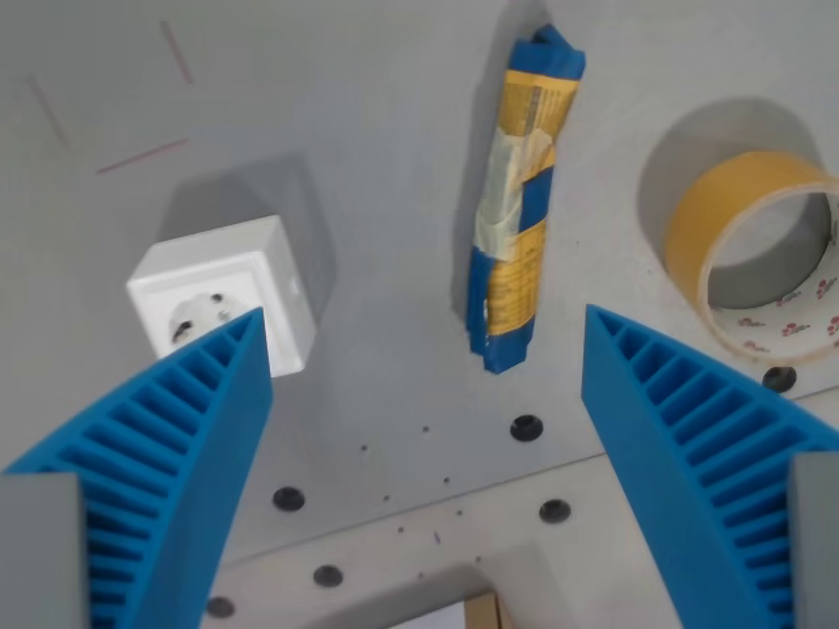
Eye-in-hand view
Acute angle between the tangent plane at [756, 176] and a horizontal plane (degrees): 89
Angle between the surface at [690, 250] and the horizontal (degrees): 90
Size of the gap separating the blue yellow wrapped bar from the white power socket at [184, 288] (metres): 0.074
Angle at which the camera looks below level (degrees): 65
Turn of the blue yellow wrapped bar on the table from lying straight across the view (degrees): 85
